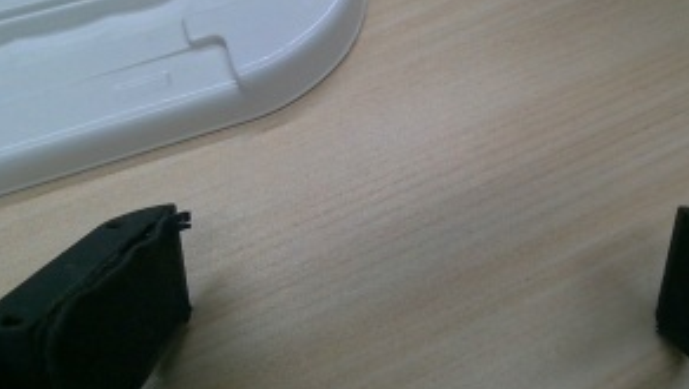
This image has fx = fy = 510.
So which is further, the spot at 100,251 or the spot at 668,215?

spot at 668,215

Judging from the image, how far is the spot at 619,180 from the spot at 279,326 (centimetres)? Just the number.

7.7

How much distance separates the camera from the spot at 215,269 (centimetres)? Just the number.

10.2

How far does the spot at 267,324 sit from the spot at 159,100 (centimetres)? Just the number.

5.2

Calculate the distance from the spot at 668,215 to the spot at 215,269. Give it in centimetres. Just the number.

9.4

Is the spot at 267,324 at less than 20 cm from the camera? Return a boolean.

True

